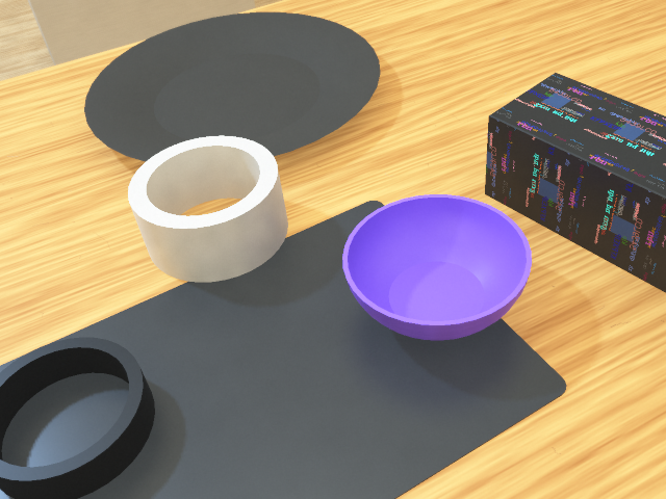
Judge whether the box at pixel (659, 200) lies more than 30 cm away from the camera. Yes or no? Yes
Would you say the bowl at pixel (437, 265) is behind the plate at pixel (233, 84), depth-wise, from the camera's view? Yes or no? No
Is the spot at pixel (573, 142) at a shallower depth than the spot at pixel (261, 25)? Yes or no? Yes
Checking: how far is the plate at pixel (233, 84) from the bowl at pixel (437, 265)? Straight line: 29.9 cm.
